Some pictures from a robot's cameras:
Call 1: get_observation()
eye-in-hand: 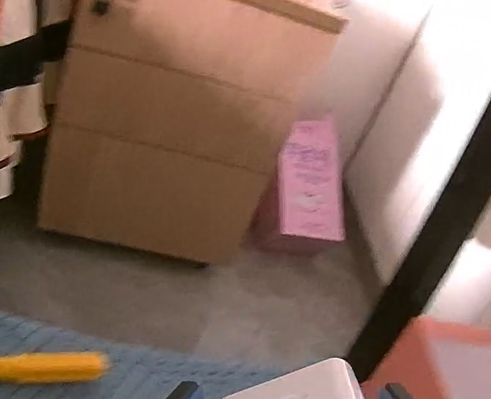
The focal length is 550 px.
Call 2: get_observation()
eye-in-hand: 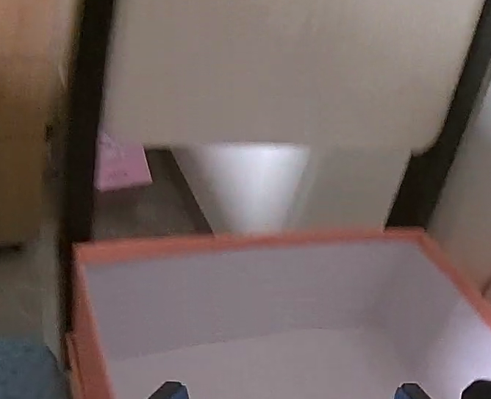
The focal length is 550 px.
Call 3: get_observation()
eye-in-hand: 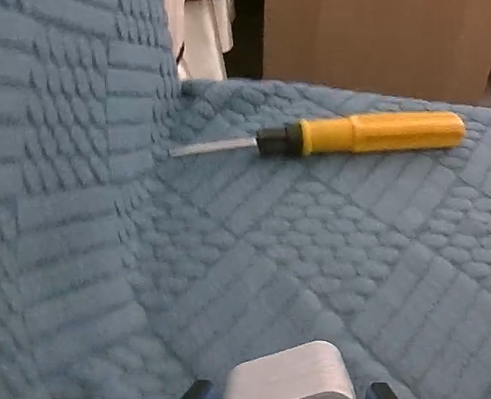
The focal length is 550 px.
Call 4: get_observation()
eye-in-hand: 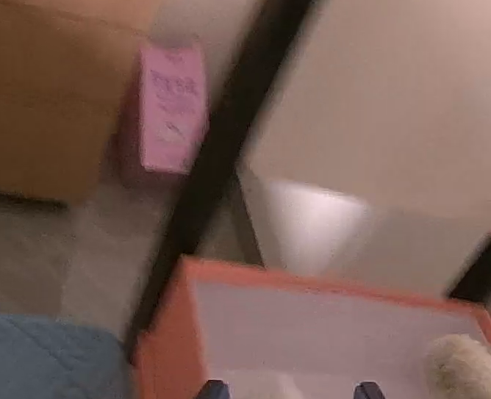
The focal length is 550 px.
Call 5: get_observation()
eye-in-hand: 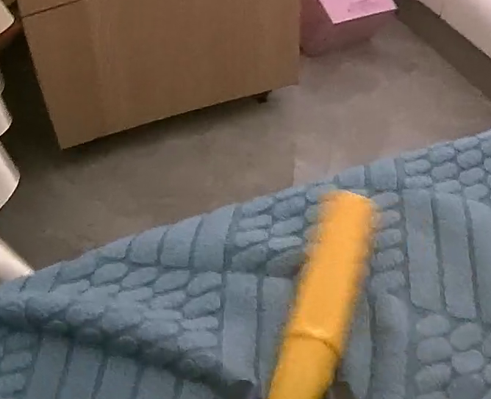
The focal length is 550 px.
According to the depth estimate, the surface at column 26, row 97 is 80 centimetres from the camera.
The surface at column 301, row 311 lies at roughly 17 centimetres from the camera.
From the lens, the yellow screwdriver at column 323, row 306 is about 17 centimetres away.
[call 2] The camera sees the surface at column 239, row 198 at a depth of 100 centimetres.
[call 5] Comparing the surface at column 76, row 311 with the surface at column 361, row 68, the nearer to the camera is the surface at column 76, row 311.
